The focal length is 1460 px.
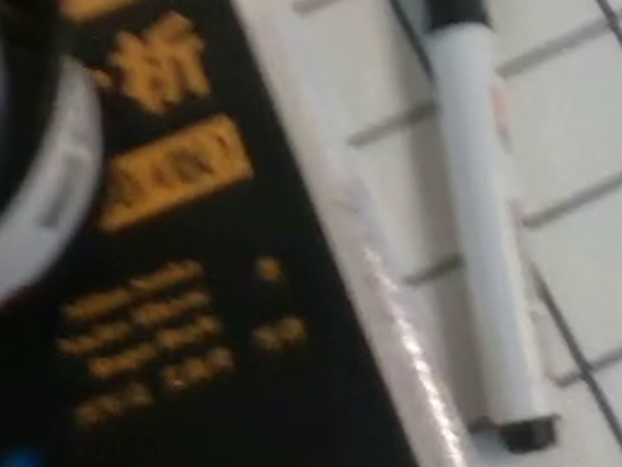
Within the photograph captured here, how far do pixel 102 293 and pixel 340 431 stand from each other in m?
0.061

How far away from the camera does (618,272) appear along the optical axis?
0.359 meters

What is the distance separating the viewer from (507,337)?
34.3 centimetres

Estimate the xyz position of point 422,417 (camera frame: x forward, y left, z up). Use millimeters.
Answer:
(335, -25, -42)

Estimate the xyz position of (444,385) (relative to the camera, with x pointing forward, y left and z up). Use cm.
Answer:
(34.6, -3.1, -3.6)

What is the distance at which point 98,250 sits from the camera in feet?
1.082

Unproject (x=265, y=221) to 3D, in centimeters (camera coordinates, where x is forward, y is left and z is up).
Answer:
(33.1, 1.0, 0.3)

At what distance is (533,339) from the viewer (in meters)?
0.340

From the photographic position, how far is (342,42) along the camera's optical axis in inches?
14.60

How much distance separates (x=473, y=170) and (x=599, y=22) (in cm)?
5.6

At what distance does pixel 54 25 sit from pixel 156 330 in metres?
0.091

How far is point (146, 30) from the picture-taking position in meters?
0.339

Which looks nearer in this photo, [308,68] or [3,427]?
[3,427]

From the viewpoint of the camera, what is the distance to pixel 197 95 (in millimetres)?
336

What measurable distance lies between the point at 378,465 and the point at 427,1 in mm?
119

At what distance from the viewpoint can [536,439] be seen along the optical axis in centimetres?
34.0

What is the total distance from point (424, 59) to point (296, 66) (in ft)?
0.112

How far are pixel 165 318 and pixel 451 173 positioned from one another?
8.2cm

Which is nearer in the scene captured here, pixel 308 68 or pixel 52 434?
pixel 52 434

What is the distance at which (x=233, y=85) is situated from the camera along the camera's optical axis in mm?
338
